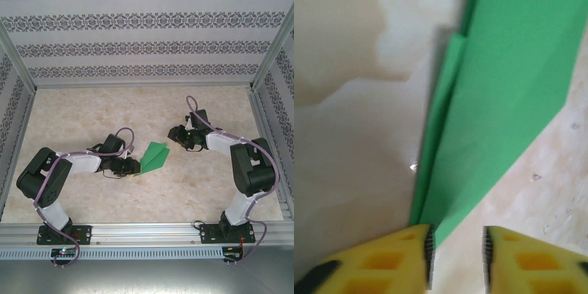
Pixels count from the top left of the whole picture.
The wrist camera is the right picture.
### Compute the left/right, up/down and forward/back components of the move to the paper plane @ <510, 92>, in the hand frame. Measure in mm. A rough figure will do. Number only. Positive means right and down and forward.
22, -48, 37

